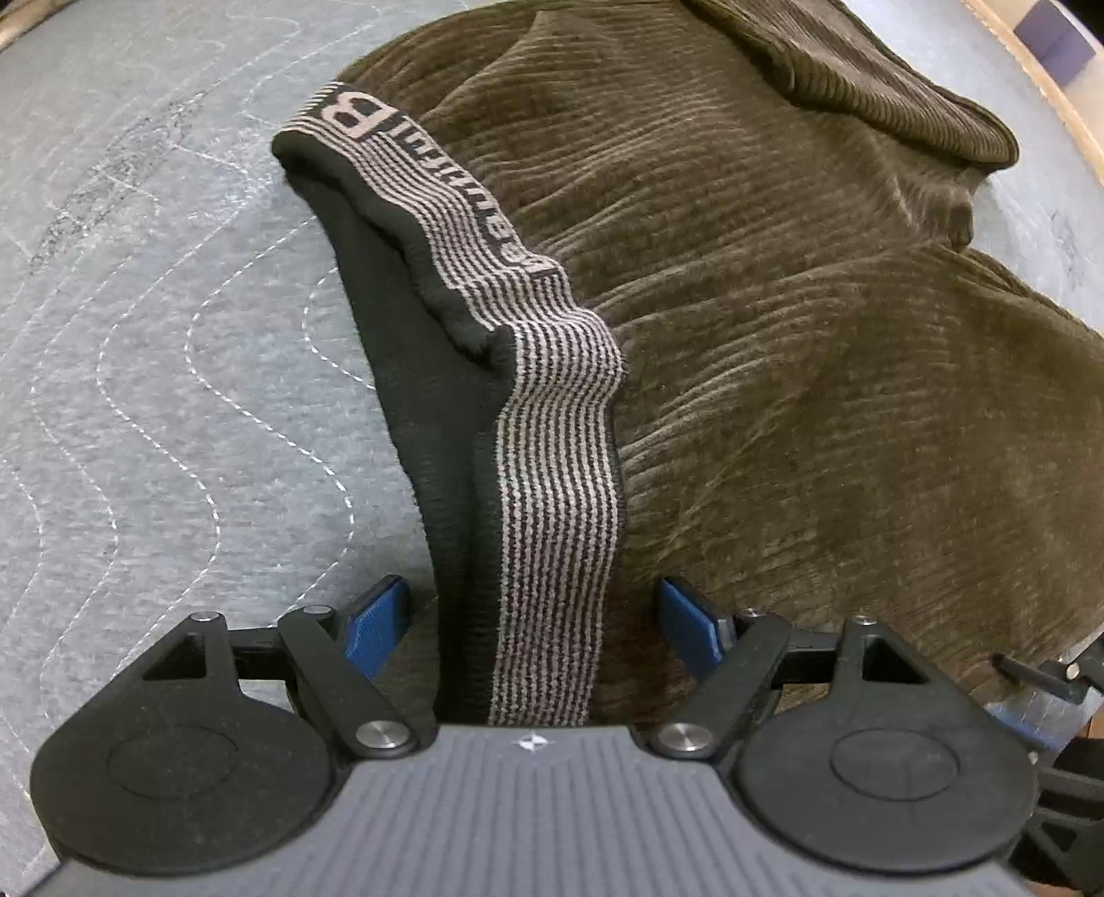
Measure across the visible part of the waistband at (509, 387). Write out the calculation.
Physical size ≈ 8.5 cm
Opposite edges: (387, 425), (621, 354)
Size in the image = sqrt((621 - 387)^2 + (425 - 354)^2) = 245 px
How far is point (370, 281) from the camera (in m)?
0.181
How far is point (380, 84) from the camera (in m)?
0.174
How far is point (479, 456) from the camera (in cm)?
14.8
